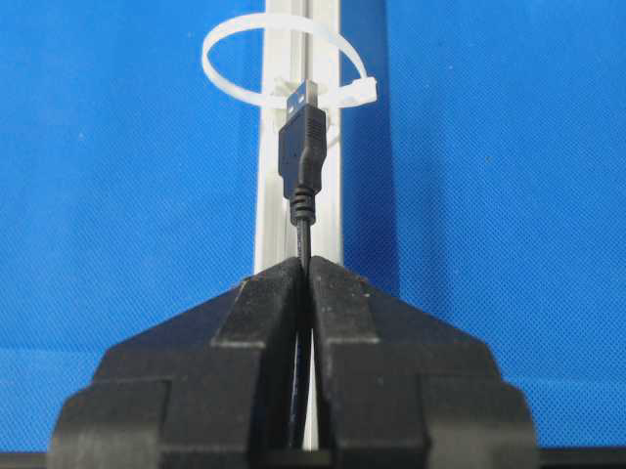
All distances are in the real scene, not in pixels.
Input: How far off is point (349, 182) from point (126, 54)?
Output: 0.112 meters.
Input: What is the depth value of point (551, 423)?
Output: 0.213 meters.
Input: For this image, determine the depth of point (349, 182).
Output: 0.248 meters.
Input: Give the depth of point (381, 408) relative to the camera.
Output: 0.077 meters.
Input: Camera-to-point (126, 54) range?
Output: 0.271 meters.
